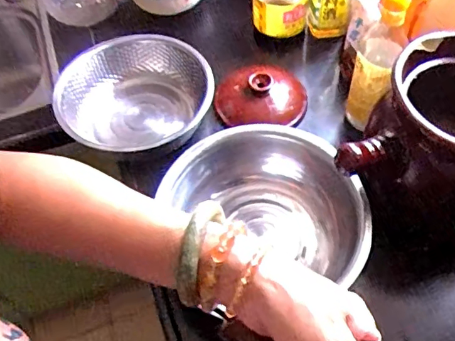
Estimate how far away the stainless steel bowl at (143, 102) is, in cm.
75.7
